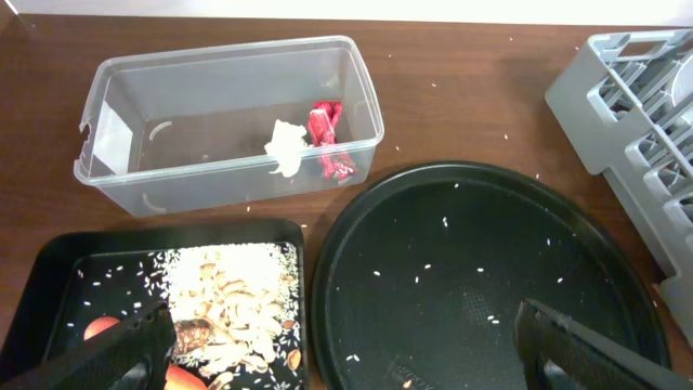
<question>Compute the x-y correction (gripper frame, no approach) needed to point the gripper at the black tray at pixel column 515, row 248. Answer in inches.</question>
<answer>right 7.9 inches / down 6.6 inches</answer>
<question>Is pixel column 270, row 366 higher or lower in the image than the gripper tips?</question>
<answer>lower</answer>
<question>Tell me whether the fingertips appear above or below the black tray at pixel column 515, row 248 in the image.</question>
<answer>below</answer>
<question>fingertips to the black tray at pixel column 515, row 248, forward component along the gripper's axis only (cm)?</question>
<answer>27.6 centimetres</answer>
